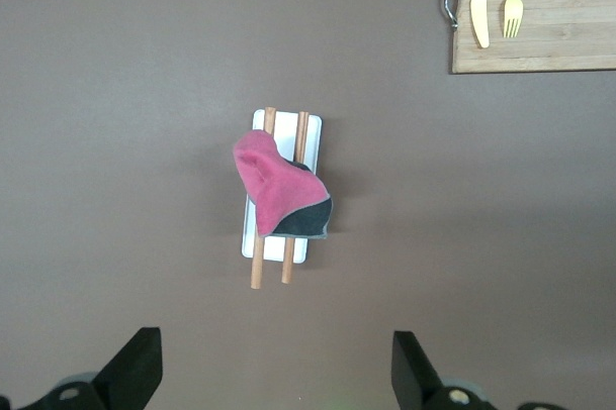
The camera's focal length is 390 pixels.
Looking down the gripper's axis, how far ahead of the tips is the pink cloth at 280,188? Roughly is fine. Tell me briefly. 31 cm along the approach axis.
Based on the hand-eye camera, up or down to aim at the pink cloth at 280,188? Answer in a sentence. The answer is up.
